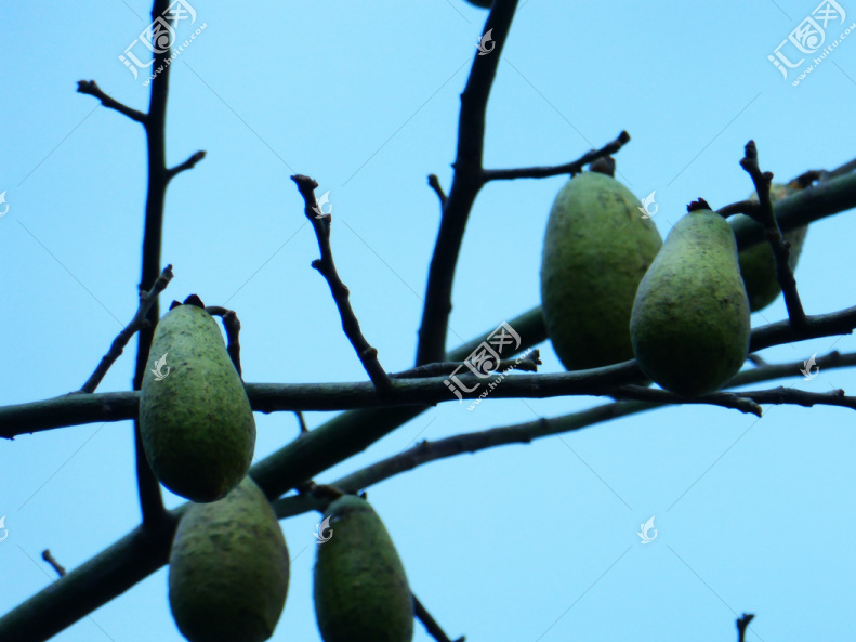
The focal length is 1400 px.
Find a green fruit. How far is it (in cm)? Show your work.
Pixel: (195, 407)
Opposite edges: (182, 305), (206, 500)
Size in the image = sqrt((206 - 182)^2 + (500 - 305)^2) = 196 px
Real size ≈ 12.2 cm
Depth = focal length * real size / size in the image = 1400 * 12.2 / 196 = 87.1 cm
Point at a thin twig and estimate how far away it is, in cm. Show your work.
Pixel: (341, 288)
Opposite edges: (298, 175), (382, 394)
Size in the image = sqrt((382 - 298)^2 + (394 - 175)^2) = 235 px
Real size ≈ 15.3 cm
Depth = focal length * real size / size in the image = 1400 * 15.3 / 235 = 91.1 cm
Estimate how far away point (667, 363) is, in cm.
85.6
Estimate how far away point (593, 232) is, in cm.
109.3
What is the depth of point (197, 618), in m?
1.078
